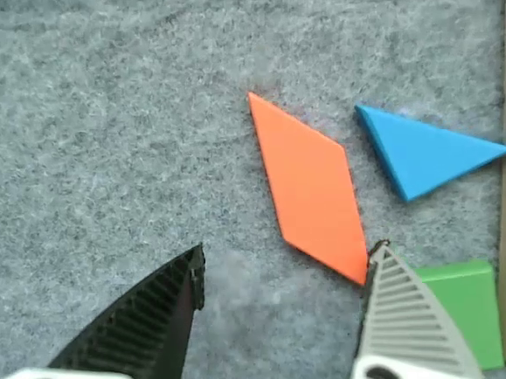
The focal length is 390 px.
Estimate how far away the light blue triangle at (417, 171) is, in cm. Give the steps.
Actual span ≈ 2.3 cm
Edges: (410, 200), (431, 125)
Span in pixels = √((431 - 410)² + (200 - 125)²) = 78 px
Distance = focal length · actual span / span in pixels = 390 · 2.3 / 78 = 11.5 cm
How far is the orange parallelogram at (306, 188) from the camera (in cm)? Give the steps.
Actual span ≈ 2.5 cm
Edges: (272, 197), (352, 177)
Span in pixels = √((352 - 272)² + (197 - 177)²) = 82 px
Distance = focal length · actual span / span in pixels = 390 · 2.5 / 82 = 11.9 cm
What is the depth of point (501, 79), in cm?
12.3
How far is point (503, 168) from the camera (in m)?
0.125
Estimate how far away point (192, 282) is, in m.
0.119
